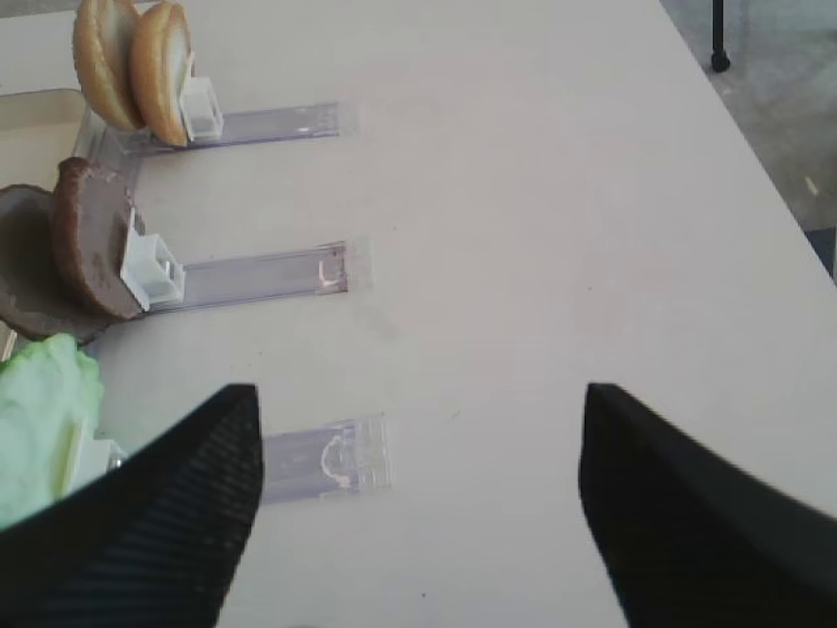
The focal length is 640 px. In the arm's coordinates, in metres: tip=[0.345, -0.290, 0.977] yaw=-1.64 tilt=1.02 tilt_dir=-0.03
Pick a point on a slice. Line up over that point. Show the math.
Slice: pixel (161, 49)
Spot straight below the gripper: (446, 611)
Gap right in the image ≈ -0.152 m
Gap up in the image ≈ 0.275 m
Image right, in the arm's axes = (cos(yaw), sin(yaw)) = (cos(-1.64), sin(-1.64)) = (-0.069, -0.998)
Image up, in the arm's axes = (-sin(yaw), cos(yaw)) = (0.998, -0.069)
Move = gap right × image right + gap up × image up = -0.152 × (-0.069, -0.998) + 0.275 × (0.998, -0.069) = (0.285, 0.133) m
Goal = tip + move = (0.345, -0.290) + (0.285, 0.133) = (0.630, -0.157) m
Distance to move = √(0.285² + 0.133²) = 0.315 m
Already lined up (within 0.02 m)? 0.315 ≥ 0.02, so no
